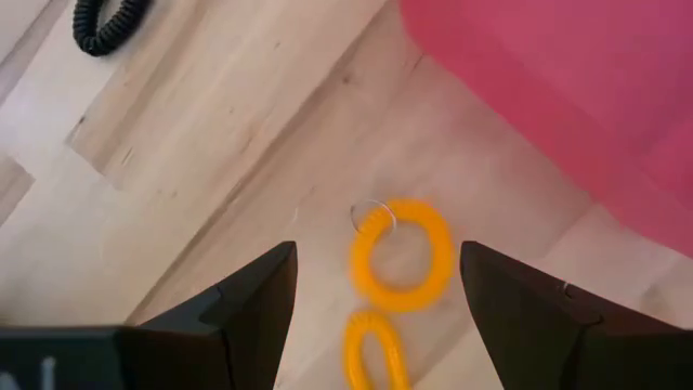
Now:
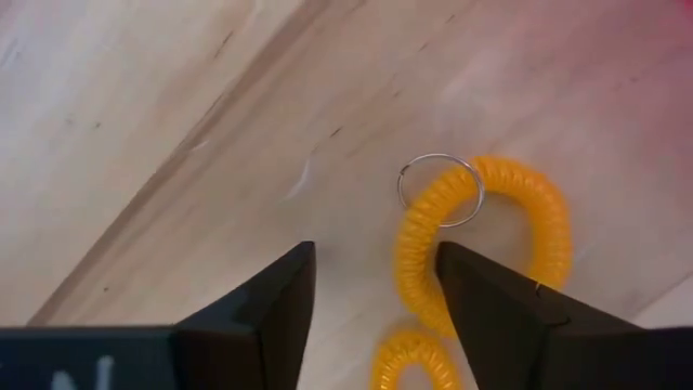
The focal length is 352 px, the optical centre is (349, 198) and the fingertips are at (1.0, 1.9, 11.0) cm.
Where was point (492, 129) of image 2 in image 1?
[401, 183]
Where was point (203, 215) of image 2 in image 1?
[236, 243]
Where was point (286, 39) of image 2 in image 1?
[282, 140]
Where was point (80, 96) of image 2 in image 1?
[166, 178]
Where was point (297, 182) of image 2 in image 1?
[291, 220]
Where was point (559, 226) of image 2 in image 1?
[445, 239]
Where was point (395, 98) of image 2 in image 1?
[345, 168]
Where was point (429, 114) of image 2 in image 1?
[364, 176]
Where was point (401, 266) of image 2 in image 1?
[355, 268]
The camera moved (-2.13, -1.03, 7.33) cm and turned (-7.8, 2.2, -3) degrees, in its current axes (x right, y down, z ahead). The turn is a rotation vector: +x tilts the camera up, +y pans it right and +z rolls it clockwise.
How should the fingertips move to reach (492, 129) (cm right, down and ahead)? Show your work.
Match in image 1: (401, 183)
Lens distortion: small
Without the rotation = (401, 183) rotated by (7.8, -2.2, 3) degrees = (390, 137)
Parallax in x = 390 - 492 = -102 px
Pixels from centre = 390 - 349 = 41 px
Depth = (focal length · move right - pixels from centre · move ahead) / parallax = (352 · (-2.13) - 41 · 7.33) / (-102) = (-749.76 - 300.53) / (-102) = -1050.29 / (-102) = 10.3 cm
Right of the camera = (x - centre x) · depth / focal length = (492 - 349) · 10.3 / 352 = 4.2 cm
Down from the camera = (y - centre y) · depth / focal length = (129 - 198) · 10.3 / 352 = -2.0 cm
From the fingertips = (right, down, depth) - fingertips = (4.2, -2.0, 10.3) - (1.0, 1.9, 11.0) = (3.2, -3.9, -0.7) cm
Would closing now pinch that exact spot? no
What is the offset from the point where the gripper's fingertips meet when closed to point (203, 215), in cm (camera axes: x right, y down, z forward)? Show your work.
Match in image 1: (236, 243)
Lens distortion: small
Without the rotation = (236, 243) rotated by (7.8, -2.2, 3) degrees = (221, 189)
Parallax in y = 189 - 215 = -26 px
Pixels from centre = 189 - 198 = -9 px
Depth = (focal length · move down - pixels from centre · move ahead) / parallax = (352 · (-1.03) - (-9) · 7.33) / (-26) = (-362.56 - (-65.97)) / (-26) = -296.59 / (-26) = 11.4 cm
Right of the camera = (x - centre x) · depth / focal length = (203 - 349) · 11.4 / 352 = -4.7 cm
Down from the camera = (y - centre y) · depth / focal length = (215 - 198) · 11.4 / 352 = 0.6 cm
From the fingertips = (right, down, depth) - fingertips = (-4.7, 0.6, 11.4) - (1.0, 1.9, 11.0) = (-5.7, -1.3, 0.4) cm
Would closing now pinch that exact spot? no
